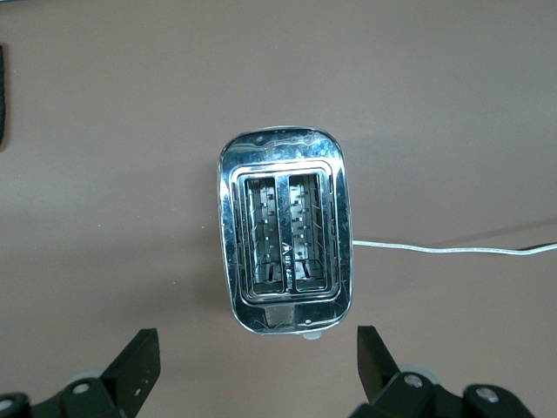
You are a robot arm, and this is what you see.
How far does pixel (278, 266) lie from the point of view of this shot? 419mm
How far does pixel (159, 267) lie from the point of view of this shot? 579mm
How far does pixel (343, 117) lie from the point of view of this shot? 563mm
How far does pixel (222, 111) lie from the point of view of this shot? 562mm
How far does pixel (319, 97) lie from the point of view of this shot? 561mm
